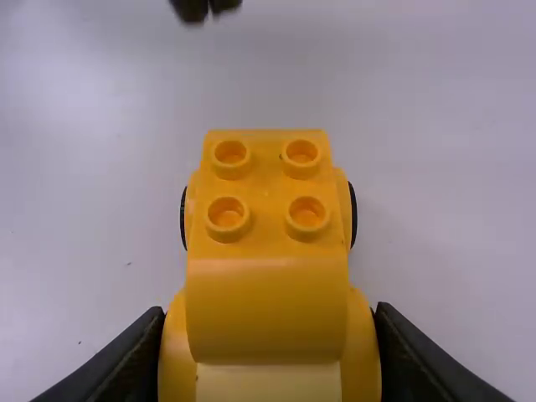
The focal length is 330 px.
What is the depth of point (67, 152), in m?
0.167
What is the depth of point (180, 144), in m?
0.166
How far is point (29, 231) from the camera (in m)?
0.140
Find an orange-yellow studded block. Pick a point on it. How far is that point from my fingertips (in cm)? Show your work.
Where the fingertips would meet: at (271, 325), depth ≈ 9.5 cm
Orange-yellow studded block: at (269, 208), depth ≈ 7.9 cm
Forward = object depth - fingertip depth = 7.9 - 9.5 = -1.6 cm
Right of the fingertips ≈ -0.1 cm
Down from the fingertips ≈ -3.4 cm
Straight-line distance = √(forward² + right² + down²) = √((-1.6)² + (-0.1)² + (-3.4)²) = 3.8 cm
